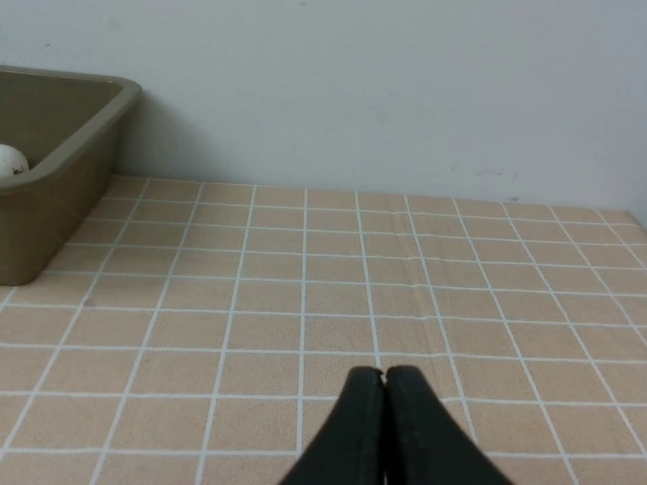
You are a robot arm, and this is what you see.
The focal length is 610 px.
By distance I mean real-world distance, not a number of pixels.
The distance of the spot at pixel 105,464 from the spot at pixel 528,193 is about 45.0 cm.
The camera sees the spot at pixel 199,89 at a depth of 55.1 cm.
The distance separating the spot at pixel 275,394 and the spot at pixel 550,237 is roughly 31.4 cm.
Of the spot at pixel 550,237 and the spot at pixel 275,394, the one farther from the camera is the spot at pixel 550,237.
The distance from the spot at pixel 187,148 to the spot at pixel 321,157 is 12.4 cm.
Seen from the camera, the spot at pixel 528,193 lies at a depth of 59.3 cm.
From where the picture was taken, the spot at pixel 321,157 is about 58.0 cm away.
